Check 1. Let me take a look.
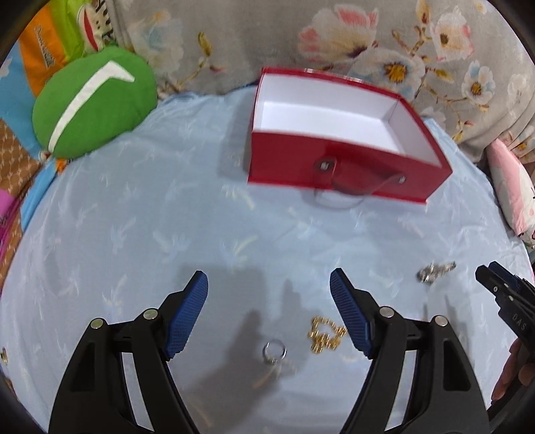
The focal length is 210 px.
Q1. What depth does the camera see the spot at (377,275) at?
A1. 21.6cm

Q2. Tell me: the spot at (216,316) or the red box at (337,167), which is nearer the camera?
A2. The spot at (216,316)

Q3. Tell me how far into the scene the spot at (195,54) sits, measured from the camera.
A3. 36.3cm

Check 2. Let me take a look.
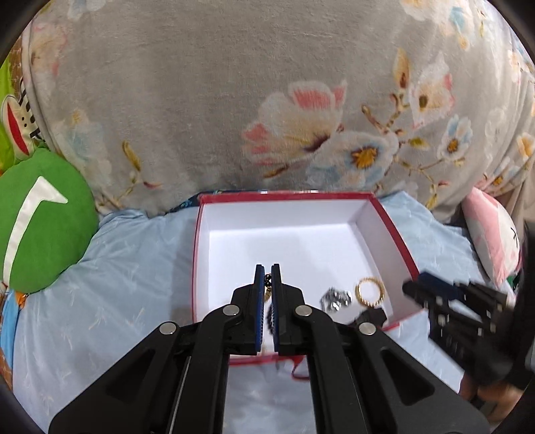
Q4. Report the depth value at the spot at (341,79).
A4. 26.3cm

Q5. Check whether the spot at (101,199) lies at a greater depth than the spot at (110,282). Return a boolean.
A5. True

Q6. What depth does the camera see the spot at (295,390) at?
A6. 20.1cm

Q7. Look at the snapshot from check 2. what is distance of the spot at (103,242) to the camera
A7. 34.3cm

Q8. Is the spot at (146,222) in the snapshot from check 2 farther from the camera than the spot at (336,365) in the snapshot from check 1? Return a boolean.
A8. True

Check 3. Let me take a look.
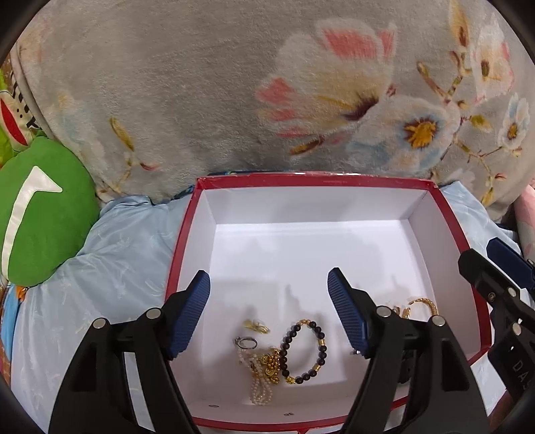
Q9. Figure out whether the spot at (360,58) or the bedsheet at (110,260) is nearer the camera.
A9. The spot at (360,58)

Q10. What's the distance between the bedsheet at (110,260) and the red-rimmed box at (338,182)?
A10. 36.2cm

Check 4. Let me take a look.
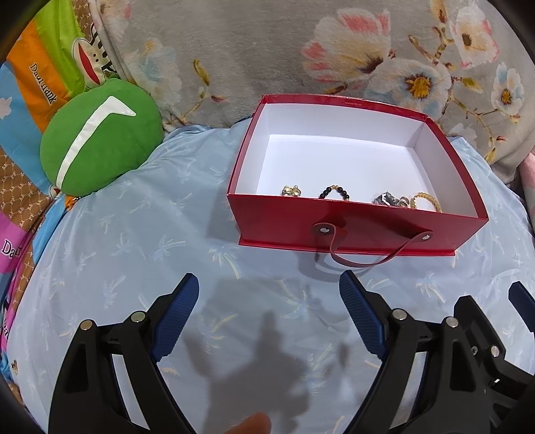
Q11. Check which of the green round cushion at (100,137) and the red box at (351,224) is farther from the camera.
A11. The green round cushion

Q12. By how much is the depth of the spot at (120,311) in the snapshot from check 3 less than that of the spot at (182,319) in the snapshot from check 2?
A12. 5.6cm

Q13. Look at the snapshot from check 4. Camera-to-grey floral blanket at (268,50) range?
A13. 30.6cm

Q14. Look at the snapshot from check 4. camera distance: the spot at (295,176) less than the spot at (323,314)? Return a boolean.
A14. False

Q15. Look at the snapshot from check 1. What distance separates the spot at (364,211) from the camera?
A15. 27.8cm

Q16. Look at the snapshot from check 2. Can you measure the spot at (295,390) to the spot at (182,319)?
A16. 19.6cm

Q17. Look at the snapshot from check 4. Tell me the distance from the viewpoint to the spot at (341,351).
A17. 16.1cm

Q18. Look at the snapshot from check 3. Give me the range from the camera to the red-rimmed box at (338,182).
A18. 23.4cm

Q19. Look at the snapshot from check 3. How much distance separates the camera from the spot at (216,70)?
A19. 19.1cm

